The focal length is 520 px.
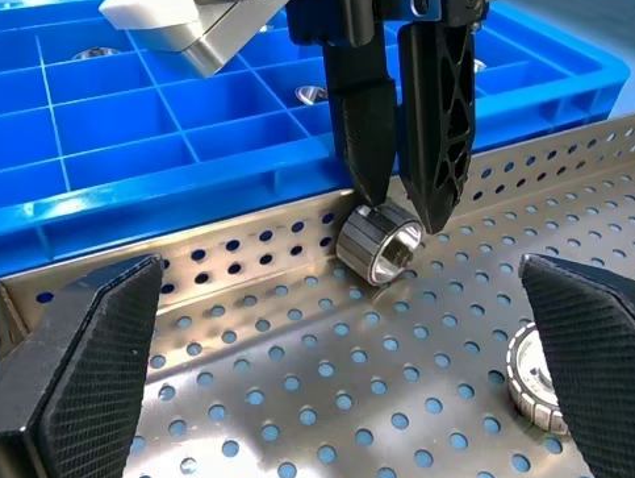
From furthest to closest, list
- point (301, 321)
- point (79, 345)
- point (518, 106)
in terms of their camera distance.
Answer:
point (518, 106) > point (301, 321) > point (79, 345)

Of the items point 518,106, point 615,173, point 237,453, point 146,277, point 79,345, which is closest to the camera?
point 79,345

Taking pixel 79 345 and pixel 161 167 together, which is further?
pixel 161 167

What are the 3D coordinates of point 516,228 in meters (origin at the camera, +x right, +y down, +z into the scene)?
(0.096, -0.005, 0.258)

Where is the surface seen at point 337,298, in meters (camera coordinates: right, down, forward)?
(0.008, 0.025, 0.218)

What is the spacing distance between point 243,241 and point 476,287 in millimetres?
101

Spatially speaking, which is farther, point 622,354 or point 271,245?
point 271,245

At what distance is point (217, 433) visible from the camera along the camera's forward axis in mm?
173

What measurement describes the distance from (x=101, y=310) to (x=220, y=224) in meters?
0.13

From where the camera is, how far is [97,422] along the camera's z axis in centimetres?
6.7

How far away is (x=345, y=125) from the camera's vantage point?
0.640 feet

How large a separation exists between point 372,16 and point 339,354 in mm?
120

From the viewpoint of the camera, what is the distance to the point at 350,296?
0.721 ft

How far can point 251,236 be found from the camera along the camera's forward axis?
0.679ft

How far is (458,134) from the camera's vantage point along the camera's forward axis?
0.608ft

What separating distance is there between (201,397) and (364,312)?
7.3 cm

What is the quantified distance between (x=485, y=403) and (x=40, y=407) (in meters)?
0.17

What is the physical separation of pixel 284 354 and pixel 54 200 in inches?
3.92

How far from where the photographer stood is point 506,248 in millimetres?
246

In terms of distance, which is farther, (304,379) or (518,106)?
(518,106)

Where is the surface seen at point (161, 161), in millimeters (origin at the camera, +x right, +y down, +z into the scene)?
(-75, -37, 241)

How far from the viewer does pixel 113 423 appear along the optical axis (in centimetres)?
7.1

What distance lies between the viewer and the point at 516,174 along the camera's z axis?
26.9 cm
